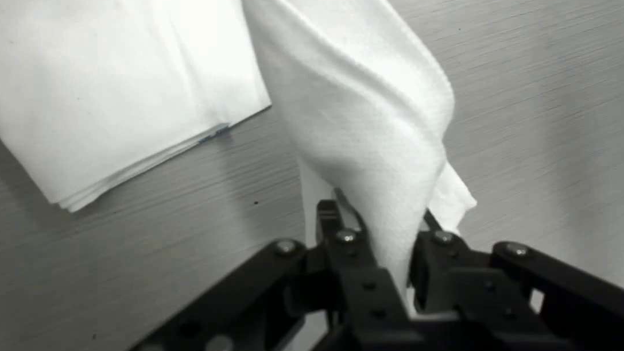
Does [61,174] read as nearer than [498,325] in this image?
No

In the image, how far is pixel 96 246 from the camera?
0.280m

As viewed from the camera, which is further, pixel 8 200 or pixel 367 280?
pixel 8 200

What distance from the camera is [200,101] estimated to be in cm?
28.6

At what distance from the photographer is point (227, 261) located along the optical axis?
31.1 centimetres

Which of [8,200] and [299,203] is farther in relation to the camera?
[299,203]

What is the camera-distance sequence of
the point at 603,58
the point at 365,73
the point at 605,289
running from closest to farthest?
the point at 605,289 < the point at 365,73 < the point at 603,58

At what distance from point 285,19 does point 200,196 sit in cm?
18.8

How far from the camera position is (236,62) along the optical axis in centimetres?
29.4

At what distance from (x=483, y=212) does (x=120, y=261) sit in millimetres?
301

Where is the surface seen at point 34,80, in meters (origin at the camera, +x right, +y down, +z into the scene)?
(-0.168, -0.058, 0.248)

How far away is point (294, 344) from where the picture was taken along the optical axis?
1.091 ft

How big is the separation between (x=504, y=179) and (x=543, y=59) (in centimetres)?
11.4

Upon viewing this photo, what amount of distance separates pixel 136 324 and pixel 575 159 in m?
0.410

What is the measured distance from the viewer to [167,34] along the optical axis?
27.8 centimetres

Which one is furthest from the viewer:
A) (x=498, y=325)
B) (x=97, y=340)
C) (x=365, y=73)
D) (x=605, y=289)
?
(x=97, y=340)

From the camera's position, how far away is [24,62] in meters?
0.246

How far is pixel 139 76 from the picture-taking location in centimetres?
27.1

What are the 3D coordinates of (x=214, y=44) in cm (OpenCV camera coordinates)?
(-6.8, -9.1, 28.9)

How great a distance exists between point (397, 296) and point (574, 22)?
1.340 ft

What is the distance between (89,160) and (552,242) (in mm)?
404

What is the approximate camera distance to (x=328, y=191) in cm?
16.4

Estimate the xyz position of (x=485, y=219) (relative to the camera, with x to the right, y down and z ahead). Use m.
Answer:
(0.154, 0.039, 0.383)
